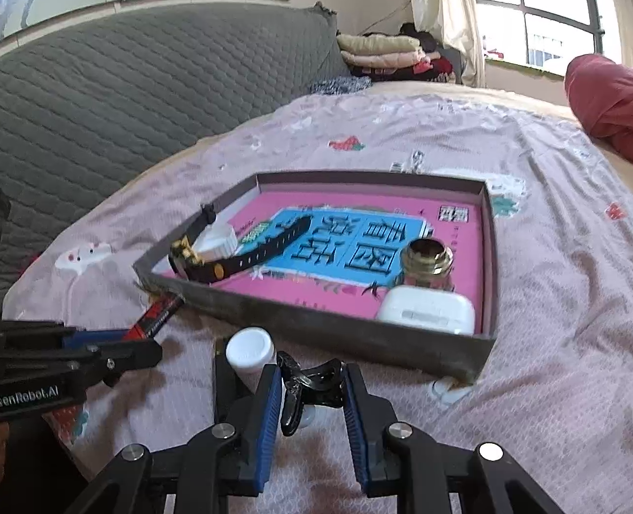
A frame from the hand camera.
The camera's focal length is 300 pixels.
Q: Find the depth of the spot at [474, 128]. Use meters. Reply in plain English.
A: From the viewpoint of this photo, the spot at [474, 128] is 0.531 meters away.
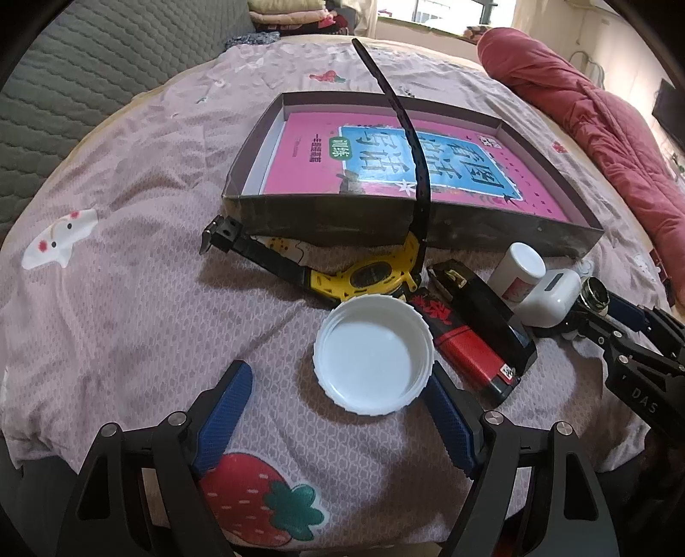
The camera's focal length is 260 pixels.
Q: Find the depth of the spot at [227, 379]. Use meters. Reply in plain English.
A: From the viewpoint of this photo, the spot at [227, 379] is 0.095 meters away.
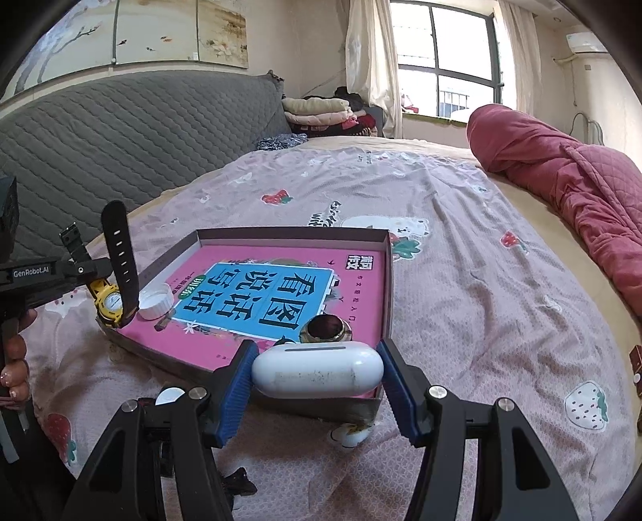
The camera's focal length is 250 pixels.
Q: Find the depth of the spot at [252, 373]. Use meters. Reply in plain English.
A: From the viewpoint of this photo, the spot at [252, 373] is 0.099 meters away.
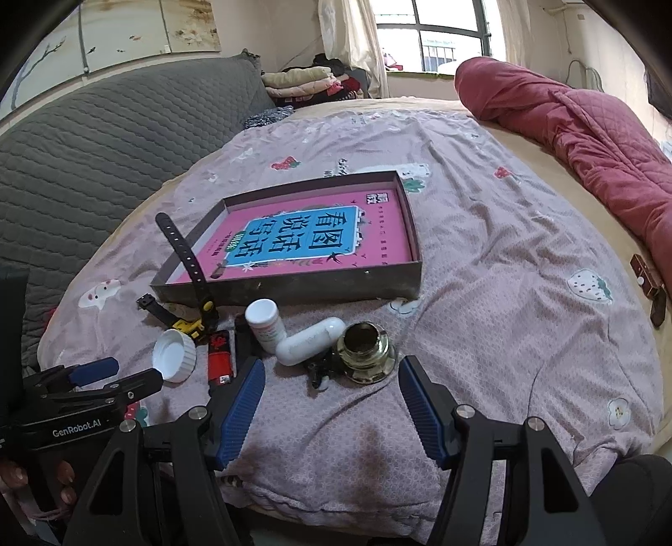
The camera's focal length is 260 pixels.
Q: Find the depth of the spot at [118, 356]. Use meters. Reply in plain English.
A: From the viewpoint of this photo, the spot at [118, 356] is 0.223 meters away.
